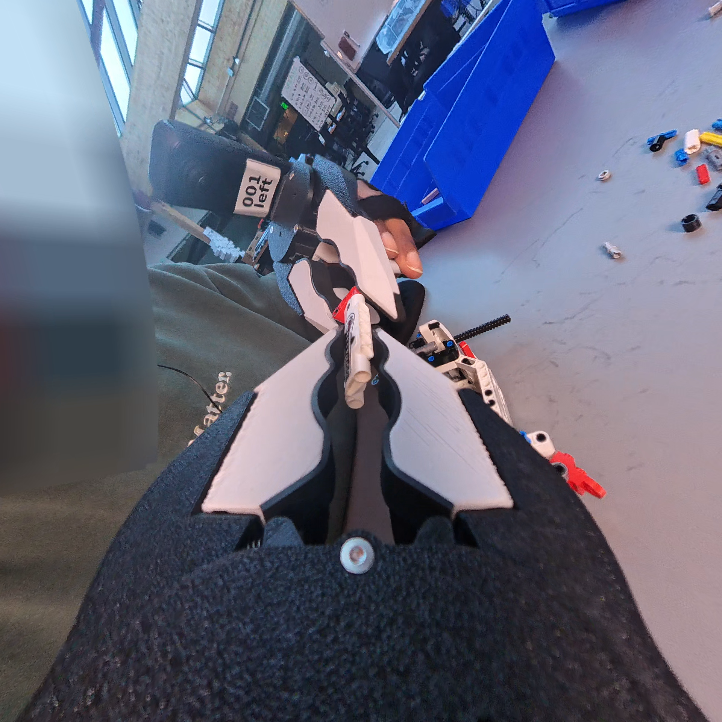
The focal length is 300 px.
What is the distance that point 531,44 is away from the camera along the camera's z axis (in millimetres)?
392

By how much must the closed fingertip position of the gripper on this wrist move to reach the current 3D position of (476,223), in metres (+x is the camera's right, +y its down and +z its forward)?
(0.149, -0.164, 0.239)

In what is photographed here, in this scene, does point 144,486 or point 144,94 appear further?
point 144,94

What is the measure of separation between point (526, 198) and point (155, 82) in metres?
5.794

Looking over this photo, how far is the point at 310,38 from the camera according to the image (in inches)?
179.19

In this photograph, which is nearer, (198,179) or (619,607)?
(619,607)

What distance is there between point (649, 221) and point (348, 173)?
21.3cm

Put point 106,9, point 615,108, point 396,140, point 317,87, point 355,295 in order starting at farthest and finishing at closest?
point 106,9
point 317,87
point 396,140
point 615,108
point 355,295

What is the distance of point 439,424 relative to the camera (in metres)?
0.083

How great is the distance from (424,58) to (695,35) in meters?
2.897

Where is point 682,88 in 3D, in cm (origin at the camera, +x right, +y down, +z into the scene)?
(25.6, -21.7, 24.1)

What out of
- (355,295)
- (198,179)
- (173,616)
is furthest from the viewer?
(198,179)

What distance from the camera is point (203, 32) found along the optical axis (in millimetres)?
4566

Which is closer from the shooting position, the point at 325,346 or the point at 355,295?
the point at 325,346

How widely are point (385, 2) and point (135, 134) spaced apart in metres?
4.423

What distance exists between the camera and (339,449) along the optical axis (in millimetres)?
350

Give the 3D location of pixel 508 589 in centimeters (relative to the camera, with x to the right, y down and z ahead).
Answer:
(2.3, 3.6, 4.8)

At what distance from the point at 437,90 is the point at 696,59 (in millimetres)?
409

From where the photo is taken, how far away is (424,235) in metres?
0.285

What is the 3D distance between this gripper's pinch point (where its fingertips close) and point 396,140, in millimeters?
547

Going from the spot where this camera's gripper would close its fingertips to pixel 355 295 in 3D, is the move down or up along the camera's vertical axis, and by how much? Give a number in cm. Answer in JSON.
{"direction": "up", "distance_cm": 1.9}

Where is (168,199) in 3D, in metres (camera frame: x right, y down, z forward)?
(-0.120, -0.100, 0.188)

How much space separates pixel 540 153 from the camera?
353mm

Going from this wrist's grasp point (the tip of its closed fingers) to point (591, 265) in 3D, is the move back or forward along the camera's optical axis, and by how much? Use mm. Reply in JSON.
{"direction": "forward", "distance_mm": 81}

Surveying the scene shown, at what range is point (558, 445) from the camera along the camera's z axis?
0.630 feet

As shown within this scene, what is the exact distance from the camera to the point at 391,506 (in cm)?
7.8

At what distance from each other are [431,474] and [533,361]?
0.203m
